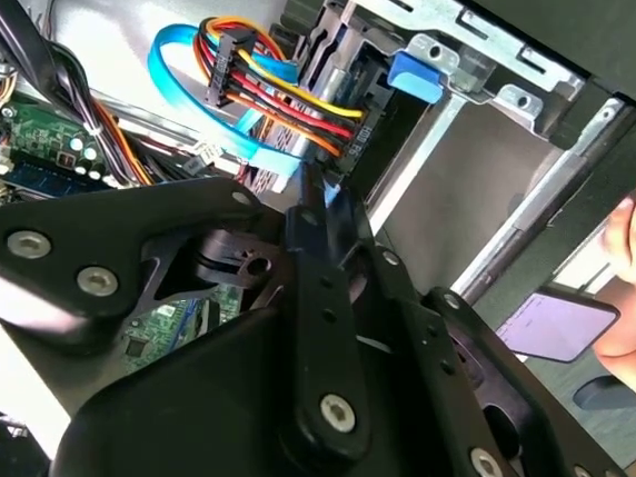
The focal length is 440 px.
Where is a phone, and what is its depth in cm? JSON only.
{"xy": [557, 324], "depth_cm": 42.5}
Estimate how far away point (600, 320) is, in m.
0.430
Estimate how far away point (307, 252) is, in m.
0.102
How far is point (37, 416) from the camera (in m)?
0.067
